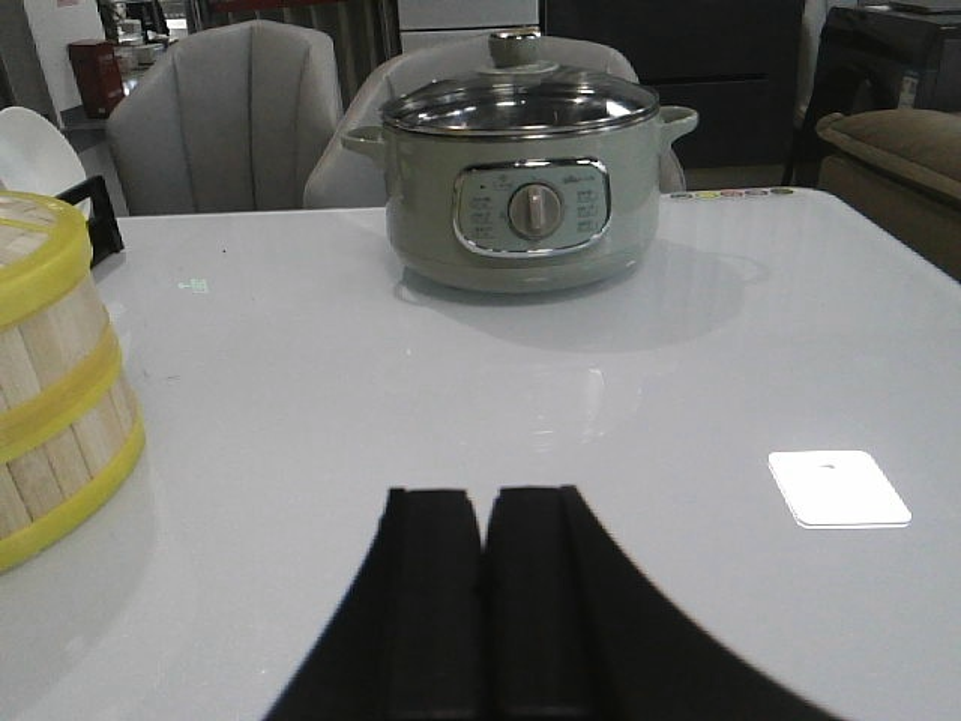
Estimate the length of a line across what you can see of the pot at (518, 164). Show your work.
True size ≈ 25.4 cm
Edges: (385, 105), (651, 239)
Size in pixels = √((651 − 385)² + (239 − 105)²) = 298 px
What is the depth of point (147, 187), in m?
1.454
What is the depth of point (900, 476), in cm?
39.2
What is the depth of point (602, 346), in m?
0.537
